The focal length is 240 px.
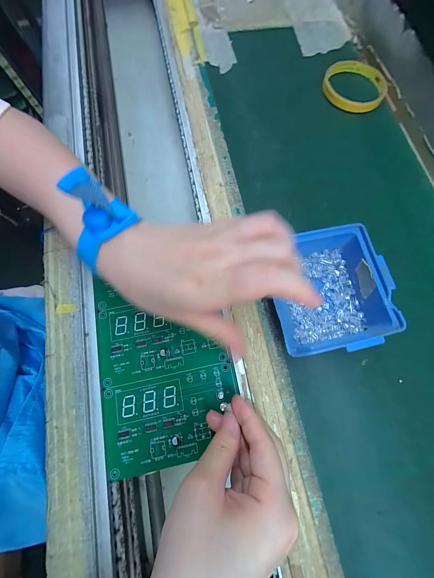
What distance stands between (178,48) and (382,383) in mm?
511

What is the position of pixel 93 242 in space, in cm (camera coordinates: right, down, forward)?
(-8.5, -3.2, 17.0)

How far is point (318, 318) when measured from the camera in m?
0.225

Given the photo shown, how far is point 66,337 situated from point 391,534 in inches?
12.89

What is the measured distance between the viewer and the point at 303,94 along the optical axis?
0.326m

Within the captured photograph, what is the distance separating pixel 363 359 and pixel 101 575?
277 mm

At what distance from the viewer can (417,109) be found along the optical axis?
0.911 ft

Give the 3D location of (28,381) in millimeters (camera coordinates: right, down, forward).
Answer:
(-244, 122, 320)

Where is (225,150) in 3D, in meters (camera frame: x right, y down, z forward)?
(0.012, -0.168, 0.292)

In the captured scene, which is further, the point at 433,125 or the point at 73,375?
the point at 433,125

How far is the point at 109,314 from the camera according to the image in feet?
0.822

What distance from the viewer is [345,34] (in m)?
0.355

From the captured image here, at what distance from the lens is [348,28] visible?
0.355 meters

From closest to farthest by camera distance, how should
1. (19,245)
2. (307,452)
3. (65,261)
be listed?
(307,452), (65,261), (19,245)

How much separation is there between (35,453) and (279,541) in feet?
1.028

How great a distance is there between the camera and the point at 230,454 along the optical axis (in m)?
0.160

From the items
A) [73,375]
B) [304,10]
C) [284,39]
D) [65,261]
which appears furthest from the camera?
[304,10]

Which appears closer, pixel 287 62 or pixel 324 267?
pixel 324 267

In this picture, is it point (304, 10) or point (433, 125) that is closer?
point (433, 125)

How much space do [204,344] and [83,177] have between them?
0.166 m

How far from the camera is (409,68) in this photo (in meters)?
0.274

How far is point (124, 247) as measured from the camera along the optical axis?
16.6cm

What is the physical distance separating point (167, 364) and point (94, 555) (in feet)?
0.485
